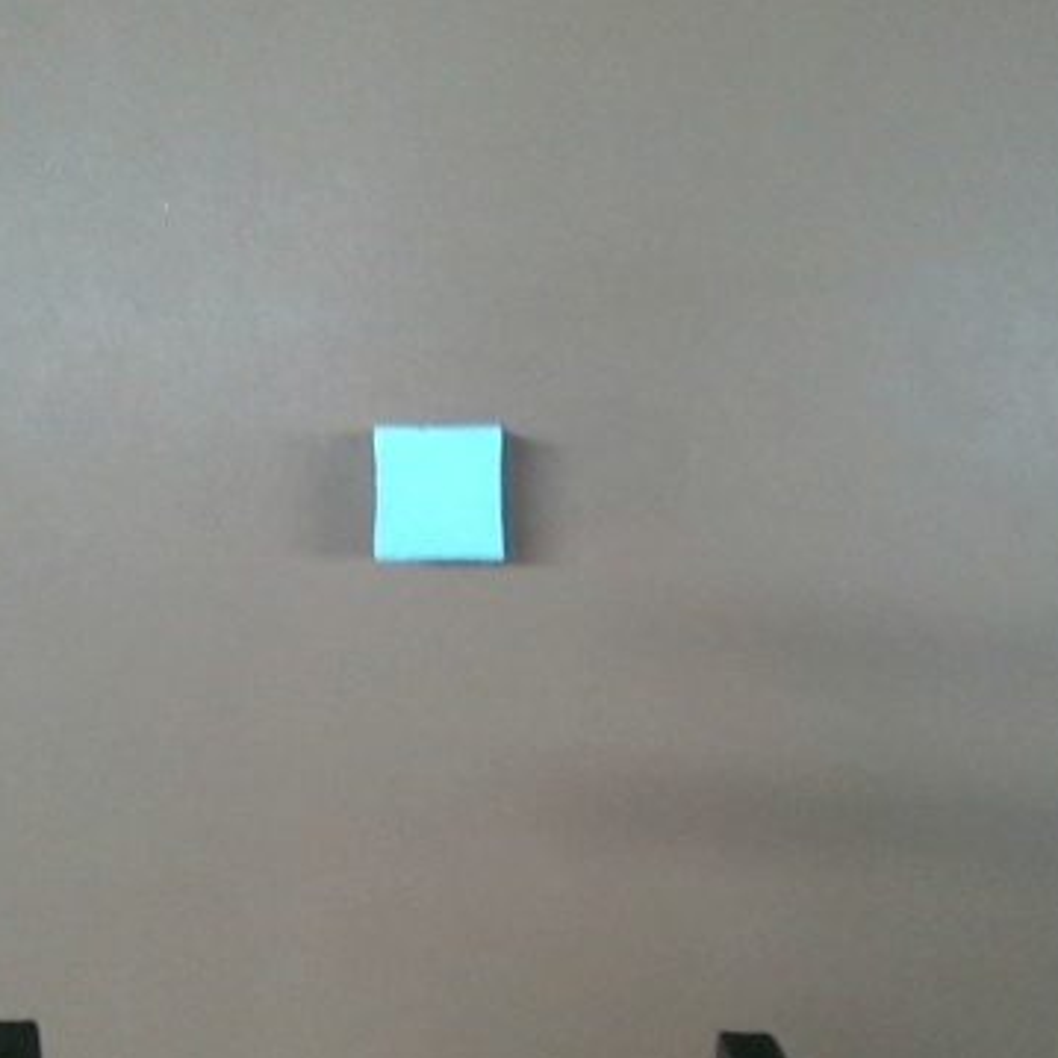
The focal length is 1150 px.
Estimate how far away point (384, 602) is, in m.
0.592
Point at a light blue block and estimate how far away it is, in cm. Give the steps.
Pixel: (437, 473)
Endpoints: (440, 425), (440, 561)
Size in pixels = 561 − 425 = 136 px
Physical size ≈ 6.2 cm
Distance from the camera = focal length × physical size ÷ size in pixels = 1150 × 6.2 ÷ 136 = 52.4 cm
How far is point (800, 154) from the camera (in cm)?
54.5
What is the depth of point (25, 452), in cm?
58.2
